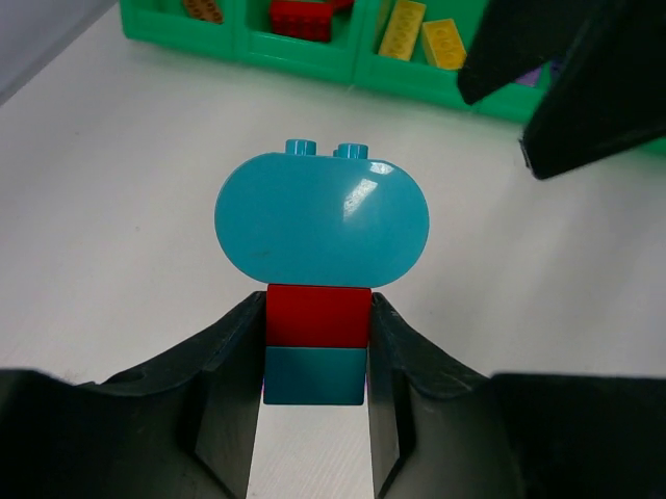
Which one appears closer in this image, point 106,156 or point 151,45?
point 106,156

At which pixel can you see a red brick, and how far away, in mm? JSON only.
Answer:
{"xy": [317, 315], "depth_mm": 124}

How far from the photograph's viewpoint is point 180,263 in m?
0.356

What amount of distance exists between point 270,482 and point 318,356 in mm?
225

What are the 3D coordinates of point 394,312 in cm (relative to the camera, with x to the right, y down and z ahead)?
(2.0, 1.7, 12.3)

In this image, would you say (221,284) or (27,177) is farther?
(27,177)

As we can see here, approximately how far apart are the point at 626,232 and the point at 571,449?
1.356 feet

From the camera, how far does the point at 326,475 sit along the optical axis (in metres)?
0.300

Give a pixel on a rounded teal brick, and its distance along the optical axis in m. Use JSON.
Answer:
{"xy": [322, 218], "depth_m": 0.118}

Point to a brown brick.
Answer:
[203,8]

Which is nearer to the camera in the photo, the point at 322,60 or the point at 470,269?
the point at 470,269

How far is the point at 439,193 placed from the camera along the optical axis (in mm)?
374

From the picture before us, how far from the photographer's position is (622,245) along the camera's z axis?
355 millimetres

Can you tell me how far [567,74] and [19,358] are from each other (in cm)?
41.2

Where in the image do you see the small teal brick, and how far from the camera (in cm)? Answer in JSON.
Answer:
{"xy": [314, 376], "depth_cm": 12.7}

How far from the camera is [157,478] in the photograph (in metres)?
0.060

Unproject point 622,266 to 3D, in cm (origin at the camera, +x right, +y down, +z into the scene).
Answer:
(25.5, 0.9, 34.9)

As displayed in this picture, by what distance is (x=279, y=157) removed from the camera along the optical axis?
0.115m

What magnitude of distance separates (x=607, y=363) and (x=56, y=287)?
46.6 cm

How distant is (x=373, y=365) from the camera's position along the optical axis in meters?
0.109

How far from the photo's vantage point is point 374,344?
113mm
